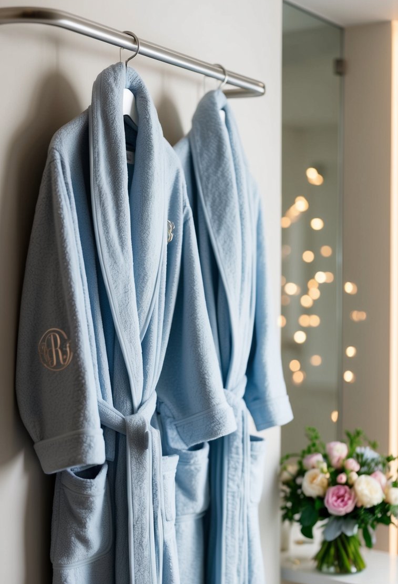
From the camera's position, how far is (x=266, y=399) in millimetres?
1734

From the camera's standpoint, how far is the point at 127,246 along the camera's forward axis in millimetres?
1326

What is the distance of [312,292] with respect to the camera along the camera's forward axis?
2.53 m

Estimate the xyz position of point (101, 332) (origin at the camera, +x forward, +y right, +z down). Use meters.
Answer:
(1.32, -0.18, 0.07)

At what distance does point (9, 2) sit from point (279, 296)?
1.09 metres

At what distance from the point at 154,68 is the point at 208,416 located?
758 millimetres

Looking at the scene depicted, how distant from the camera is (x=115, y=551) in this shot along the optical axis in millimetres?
1344

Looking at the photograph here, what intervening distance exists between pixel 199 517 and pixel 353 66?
1737mm

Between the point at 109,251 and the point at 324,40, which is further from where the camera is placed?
the point at 324,40

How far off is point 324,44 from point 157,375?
1.60 m

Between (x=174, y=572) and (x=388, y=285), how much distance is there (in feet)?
4.85

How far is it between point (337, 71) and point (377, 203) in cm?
50

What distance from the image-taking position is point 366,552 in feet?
7.36

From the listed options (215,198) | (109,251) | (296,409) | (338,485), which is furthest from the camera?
(296,409)

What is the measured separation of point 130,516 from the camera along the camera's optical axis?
51.7 inches

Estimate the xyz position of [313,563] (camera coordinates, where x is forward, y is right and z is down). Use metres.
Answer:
(2.11, 0.33, 0.78)

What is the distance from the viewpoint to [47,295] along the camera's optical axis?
49.6 inches

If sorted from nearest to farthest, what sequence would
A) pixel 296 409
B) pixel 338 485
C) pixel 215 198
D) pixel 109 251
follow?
pixel 109 251
pixel 215 198
pixel 338 485
pixel 296 409

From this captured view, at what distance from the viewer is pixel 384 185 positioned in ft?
8.48

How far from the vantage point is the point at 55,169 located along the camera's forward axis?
1245 millimetres

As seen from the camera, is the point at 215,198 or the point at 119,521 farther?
the point at 215,198

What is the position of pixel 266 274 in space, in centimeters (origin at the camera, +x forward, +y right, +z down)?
(177, 16, -4)

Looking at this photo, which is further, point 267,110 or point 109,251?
point 267,110
